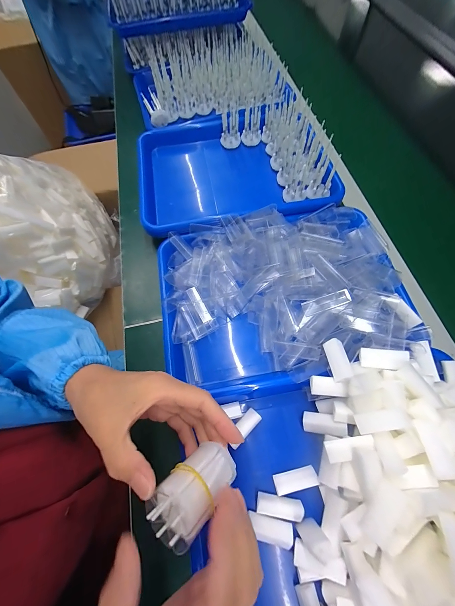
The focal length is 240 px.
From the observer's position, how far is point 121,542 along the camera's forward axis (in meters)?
0.149

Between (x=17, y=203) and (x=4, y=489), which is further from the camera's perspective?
(x=17, y=203)

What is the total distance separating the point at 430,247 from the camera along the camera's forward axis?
51.46 inches

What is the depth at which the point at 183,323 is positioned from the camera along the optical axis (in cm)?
32.6

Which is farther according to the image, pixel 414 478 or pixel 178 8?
pixel 178 8

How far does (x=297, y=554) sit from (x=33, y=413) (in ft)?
0.900

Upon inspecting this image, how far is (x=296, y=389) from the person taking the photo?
30.0 cm

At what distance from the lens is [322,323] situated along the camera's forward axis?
307 mm

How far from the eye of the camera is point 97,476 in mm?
245

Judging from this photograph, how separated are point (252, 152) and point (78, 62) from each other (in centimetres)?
111.4

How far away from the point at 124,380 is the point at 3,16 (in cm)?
195.9

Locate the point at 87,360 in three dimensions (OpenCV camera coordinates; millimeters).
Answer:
(-137, 57, 239)

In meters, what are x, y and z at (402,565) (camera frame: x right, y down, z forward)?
(0.144, 0.216, 0.200)

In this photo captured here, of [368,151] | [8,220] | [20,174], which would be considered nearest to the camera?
[8,220]

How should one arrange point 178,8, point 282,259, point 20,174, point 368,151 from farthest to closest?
point 368,151, point 178,8, point 20,174, point 282,259

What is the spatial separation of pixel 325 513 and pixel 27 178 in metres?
0.714

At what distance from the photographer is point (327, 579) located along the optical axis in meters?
0.227

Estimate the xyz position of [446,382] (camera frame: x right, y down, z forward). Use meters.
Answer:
(0.247, 0.090, 0.274)

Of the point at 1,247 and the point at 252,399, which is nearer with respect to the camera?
the point at 252,399

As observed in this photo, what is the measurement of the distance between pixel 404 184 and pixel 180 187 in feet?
4.800

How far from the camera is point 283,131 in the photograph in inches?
17.45

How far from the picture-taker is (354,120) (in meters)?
1.196

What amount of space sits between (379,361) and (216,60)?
68.3 cm
